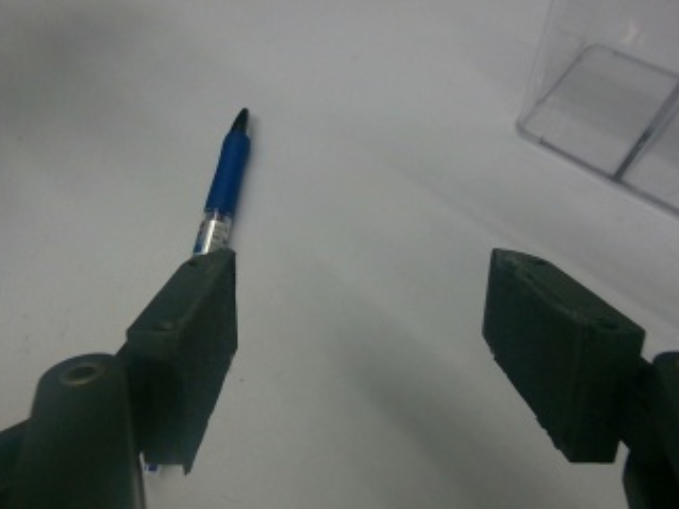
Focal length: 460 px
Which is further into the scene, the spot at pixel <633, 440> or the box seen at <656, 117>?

box seen at <656, 117>

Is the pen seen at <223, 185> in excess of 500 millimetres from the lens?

No

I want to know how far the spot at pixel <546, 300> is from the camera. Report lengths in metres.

0.080

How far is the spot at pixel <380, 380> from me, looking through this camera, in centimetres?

15.5

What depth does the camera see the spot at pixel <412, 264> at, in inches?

6.7

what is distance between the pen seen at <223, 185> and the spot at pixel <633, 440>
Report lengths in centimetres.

15.8

